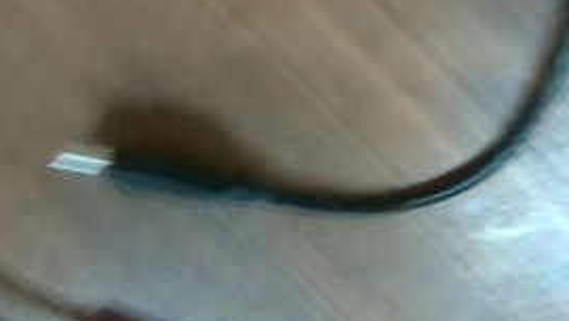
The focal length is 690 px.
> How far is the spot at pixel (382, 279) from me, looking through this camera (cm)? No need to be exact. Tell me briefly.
18 cm from the camera.
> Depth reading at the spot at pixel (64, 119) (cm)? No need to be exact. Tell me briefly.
That's 18 cm.
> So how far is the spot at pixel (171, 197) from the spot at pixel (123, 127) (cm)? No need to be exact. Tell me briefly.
2 cm
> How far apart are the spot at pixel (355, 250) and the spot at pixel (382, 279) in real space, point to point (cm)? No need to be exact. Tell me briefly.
That's roughly 1 cm.
